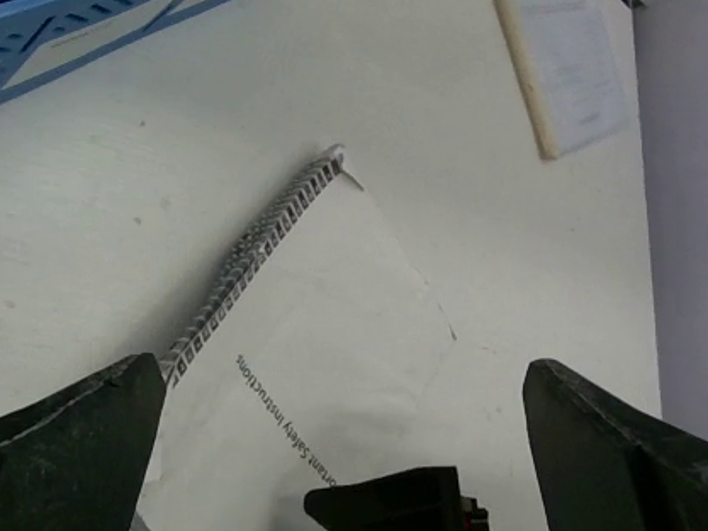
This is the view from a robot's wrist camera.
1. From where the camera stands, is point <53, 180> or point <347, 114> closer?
point <53, 180>
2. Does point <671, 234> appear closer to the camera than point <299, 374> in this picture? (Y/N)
N.
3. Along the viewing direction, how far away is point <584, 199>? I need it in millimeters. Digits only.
724
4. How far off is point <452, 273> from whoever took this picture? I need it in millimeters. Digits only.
541
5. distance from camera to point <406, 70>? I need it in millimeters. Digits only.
544
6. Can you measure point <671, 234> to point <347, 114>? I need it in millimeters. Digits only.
583
